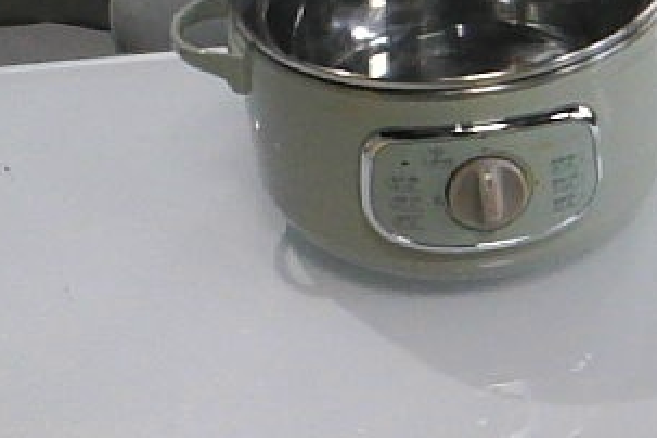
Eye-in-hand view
> In the robot's view, is the dial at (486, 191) wider than 2 centimetres?
Yep.
> Determine whether the dial must move left or right to become horizontally centred in the image.
left
